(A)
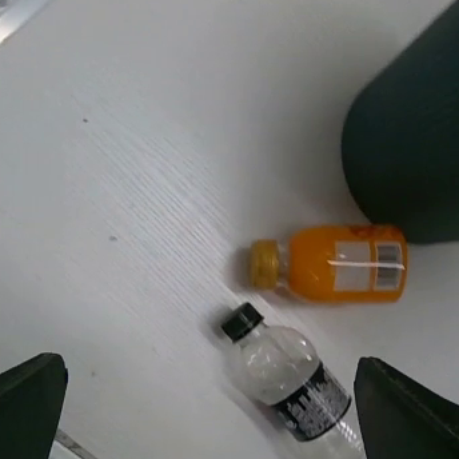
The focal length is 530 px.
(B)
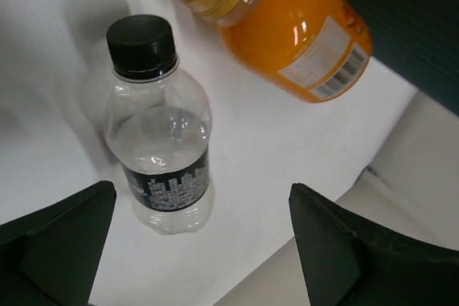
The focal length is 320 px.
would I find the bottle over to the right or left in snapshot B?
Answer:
left
